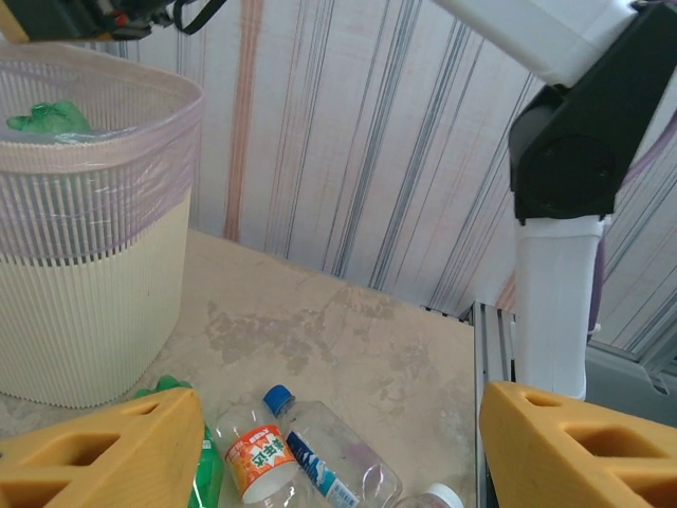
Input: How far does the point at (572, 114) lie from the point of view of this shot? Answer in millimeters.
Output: 249 mm
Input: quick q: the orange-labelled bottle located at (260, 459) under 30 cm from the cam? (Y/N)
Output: N
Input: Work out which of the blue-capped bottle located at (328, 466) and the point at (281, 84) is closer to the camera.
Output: The blue-capped bottle located at (328, 466)
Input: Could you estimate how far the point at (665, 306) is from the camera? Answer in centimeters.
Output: 65 cm
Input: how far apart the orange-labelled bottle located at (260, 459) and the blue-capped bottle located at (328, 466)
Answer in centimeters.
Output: 6 cm
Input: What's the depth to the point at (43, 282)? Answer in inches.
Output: 13 in
